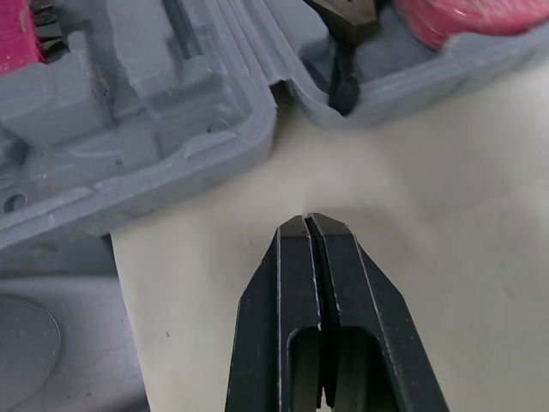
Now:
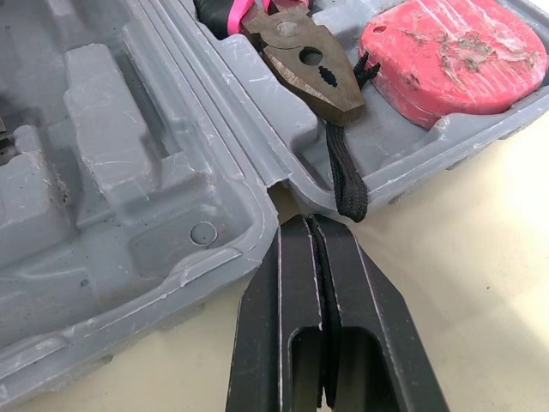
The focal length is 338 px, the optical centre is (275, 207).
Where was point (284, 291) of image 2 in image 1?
on the gripper
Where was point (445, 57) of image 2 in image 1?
out of view
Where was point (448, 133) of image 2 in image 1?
moved
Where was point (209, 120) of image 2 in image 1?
moved
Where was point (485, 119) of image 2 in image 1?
moved
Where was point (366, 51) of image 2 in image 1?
out of view
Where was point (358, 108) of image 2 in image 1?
moved
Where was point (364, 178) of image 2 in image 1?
moved
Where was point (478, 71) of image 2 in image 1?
out of view
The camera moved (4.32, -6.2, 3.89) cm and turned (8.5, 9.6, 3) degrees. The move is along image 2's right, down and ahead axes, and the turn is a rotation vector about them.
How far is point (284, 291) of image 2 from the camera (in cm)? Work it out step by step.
Match in image 1: it moves with the camera, so can't triangulate
Depth by eye ≈ 6.3 cm
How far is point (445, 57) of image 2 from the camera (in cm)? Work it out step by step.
Match in image 1: out of view, so can't triangulate
Depth by eye ≈ 10.6 cm
